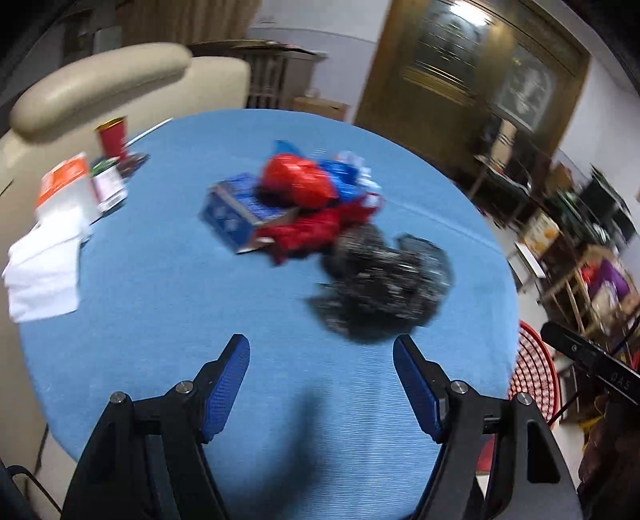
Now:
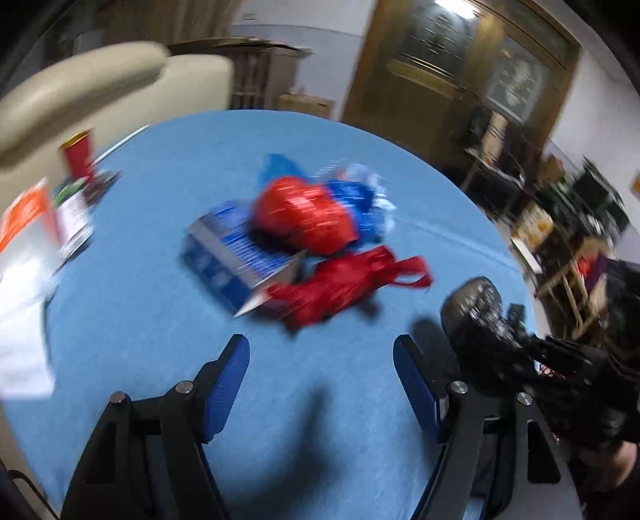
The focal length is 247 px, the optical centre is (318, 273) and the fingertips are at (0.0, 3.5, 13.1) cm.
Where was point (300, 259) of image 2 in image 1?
[294, 213]
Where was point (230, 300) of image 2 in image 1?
[236, 241]
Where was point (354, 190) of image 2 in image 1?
[339, 167]
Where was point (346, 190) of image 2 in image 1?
[332, 166]
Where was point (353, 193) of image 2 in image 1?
[338, 168]
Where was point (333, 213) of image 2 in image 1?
[316, 177]
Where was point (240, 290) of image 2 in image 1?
[245, 230]
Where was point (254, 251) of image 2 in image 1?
[258, 205]
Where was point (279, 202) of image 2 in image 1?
[276, 167]
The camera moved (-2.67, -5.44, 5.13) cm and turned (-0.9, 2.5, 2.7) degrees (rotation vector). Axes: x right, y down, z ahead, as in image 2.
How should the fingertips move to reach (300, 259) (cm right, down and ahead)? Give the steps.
In image 1: (294, 213)
Lens distortion: small
With the camera's turn undone = (294, 213) rotated by (0.9, -2.5, -2.7) degrees = (280, 210)
Shift in y = 210 - 259 = -49 px
Pixels from centre = 210 - 273 = -63 px
Depth = (focal length · move down - pixels from centre · move ahead) / shift = (247 · (-5.44) - (-63) · 5.13) / (-49) = (-1343.68 - (-323.19)) / (-49) = -1020.49 / (-49) = 20.8 cm
Right of the camera = (x - centre x) · depth / focal length = (300 - 318) · 20.8 / 247 = -1.5 cm
Down from the camera = (y - centre y) · depth / focal length = (259 - 273) · 20.8 / 247 = -1.2 cm
From the fingertips = (right, down, depth) - fingertips = (-1.5, -1.2, 20.8) - (0.0, 3.5, 13.1) = (-1.5, -4.7, 7.7) cm
Between the fingers? no
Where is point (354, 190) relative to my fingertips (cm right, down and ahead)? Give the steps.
In image 1: (339, 167)
Lens distortion: small
With the camera's turn undone = (339, 167) rotated by (0.9, -2.5, -2.7) degrees = (323, 162)
Shift in x = 323 - 354 = -31 px
Pixels from centre = 323 - 318 = 5 px
Depth = (focal length · move right - pixels from centre · move ahead) / shift = (247 · (-2.67) - 5 · 5.13) / (-31) = (-659.49 - 25.65) / (-31) = -685.14 / (-31) = 22.1 cm
Right of the camera ≈ 3.4 cm
Down from the camera ≈ -7.9 cm
From the fingertips = (right, down, depth) - fingertips = (3.4, -7.9, 22.1) - (0.0, 3.5, 13.1) = (3.4, -11.4, 9.0) cm
Between the fingers? no
